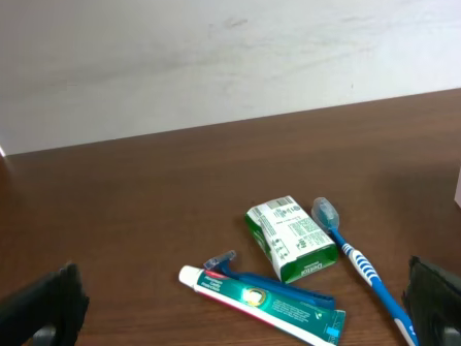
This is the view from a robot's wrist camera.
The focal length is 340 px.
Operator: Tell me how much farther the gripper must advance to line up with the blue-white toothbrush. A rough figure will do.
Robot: 21 centimeters.
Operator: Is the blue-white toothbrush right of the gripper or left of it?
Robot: Right.
